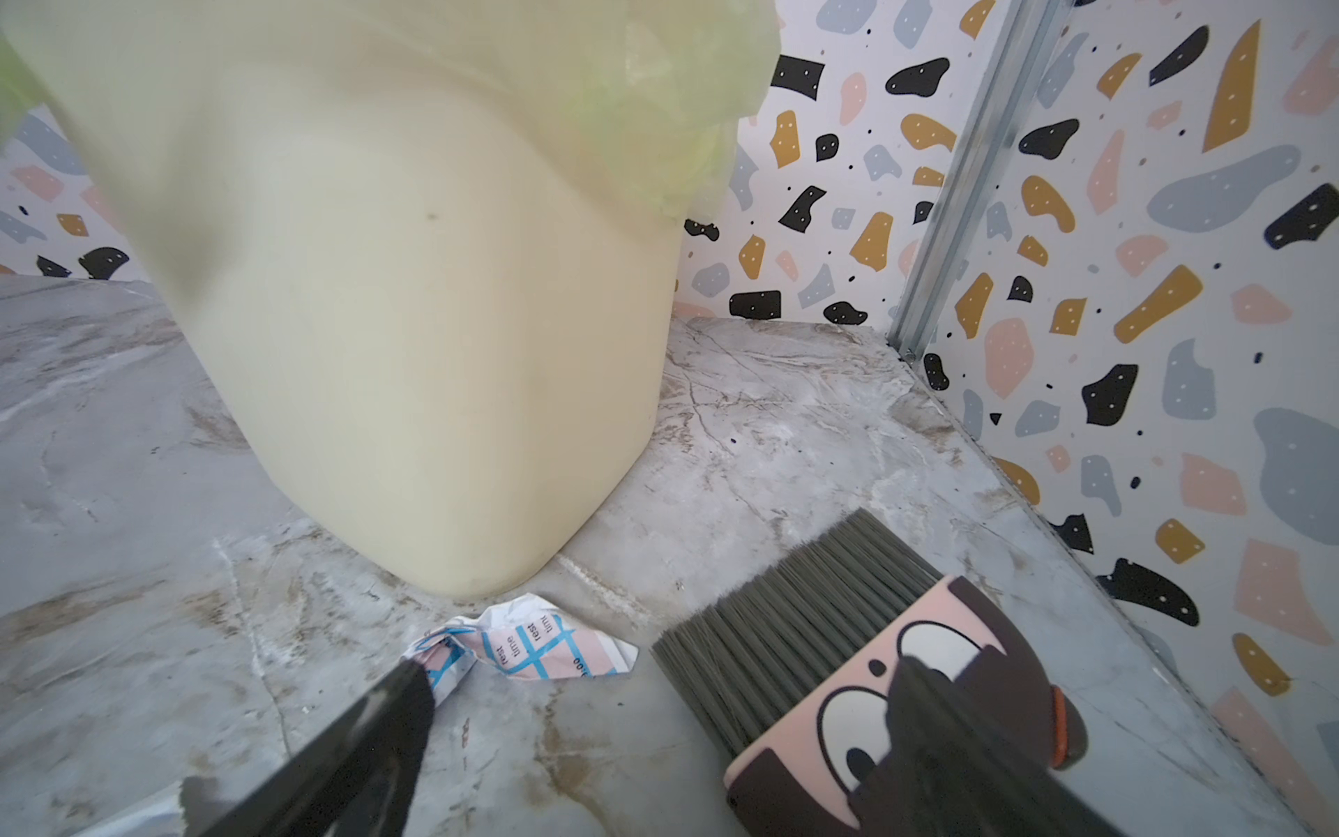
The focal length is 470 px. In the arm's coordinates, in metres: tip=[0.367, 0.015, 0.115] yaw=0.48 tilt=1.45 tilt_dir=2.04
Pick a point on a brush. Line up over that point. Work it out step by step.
Brush: pixel (833, 616)
Spot straight below the gripper: below the picture
Offset right in the picture ~ 0.092 m
Offset up in the picture ~ 0.083 m
Picture right, in the arm's axes = (cos(yaw), sin(yaw)) = (cos(0.48), sin(0.48)) = (0.887, 0.462)
Picture up, in the arm's axes = (-sin(yaw), cos(yaw)) = (-0.462, 0.887)
Move = offset right * picture right + offset up * picture up = 0.092 * (0.887, 0.462) + 0.083 * (-0.462, 0.887) = (0.043, 0.116) m
Target = tip + move = (0.367, 0.015) + (0.043, 0.116) = (0.410, 0.131) m
Length of the move = sqrt(0.043**2 + 0.116**2) = 0.124 m
Lined up before moving (within 0.02 m)? 0.124 >= 0.02, so no
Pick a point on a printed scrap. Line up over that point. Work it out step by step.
Printed scrap: pixel (521, 642)
Spot straight below the gripper: below the picture
Offset right in the picture ~ -0.049 m
Offset up in the picture ~ 0.067 m
Picture right, in the arm's axes = (cos(yaw), sin(yaw)) = (cos(0.48), sin(0.48)) = (0.887, 0.462)
Picture up, in the arm's axes = (-sin(yaw), cos(yaw)) = (-0.462, 0.887)
Move = offset right * picture right + offset up * picture up = -0.049 * (0.887, 0.462) + 0.067 * (-0.462, 0.887) = (-0.074, 0.037) m
Target = tip + move = (0.367, 0.015) + (-0.074, 0.037) = (0.293, 0.052) m
Length of the move = sqrt((-0.074)**2 + 0.037**2) = 0.083 m
Lined up before moving (within 0.02 m)? 0.083 >= 0.02, so no
